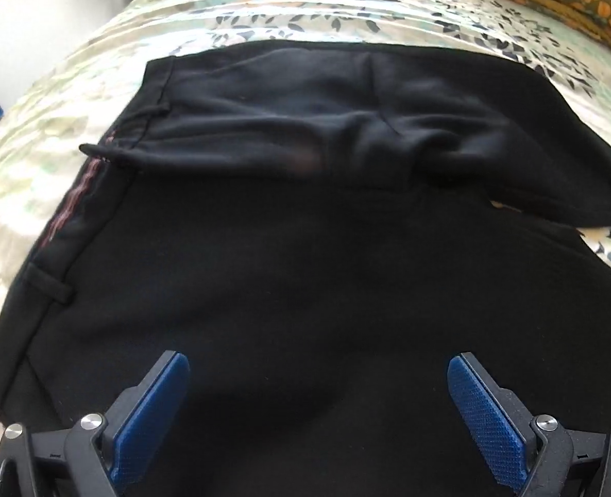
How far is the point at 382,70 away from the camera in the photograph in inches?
9.93

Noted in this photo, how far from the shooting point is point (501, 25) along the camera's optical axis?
40.9 cm

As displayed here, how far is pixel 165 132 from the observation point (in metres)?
0.204

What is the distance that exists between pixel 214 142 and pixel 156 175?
42 millimetres

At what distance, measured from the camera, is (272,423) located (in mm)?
113

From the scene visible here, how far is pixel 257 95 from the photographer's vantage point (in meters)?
0.222

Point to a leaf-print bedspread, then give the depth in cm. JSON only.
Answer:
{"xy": [269, 10], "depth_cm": 36.5}

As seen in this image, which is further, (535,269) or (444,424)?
(535,269)

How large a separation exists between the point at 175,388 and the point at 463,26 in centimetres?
55.5

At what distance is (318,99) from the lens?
219 millimetres

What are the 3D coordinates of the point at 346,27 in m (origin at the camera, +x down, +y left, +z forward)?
(-0.271, -0.048, 0.319)

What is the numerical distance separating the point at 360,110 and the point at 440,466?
222 mm

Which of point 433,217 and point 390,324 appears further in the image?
point 433,217

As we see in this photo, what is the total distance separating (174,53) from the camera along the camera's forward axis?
322 mm

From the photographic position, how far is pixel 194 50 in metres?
0.318

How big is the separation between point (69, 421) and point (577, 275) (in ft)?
0.948

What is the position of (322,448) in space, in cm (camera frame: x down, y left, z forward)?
(7.9, -0.6, 10.8)

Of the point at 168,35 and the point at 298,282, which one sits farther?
the point at 168,35
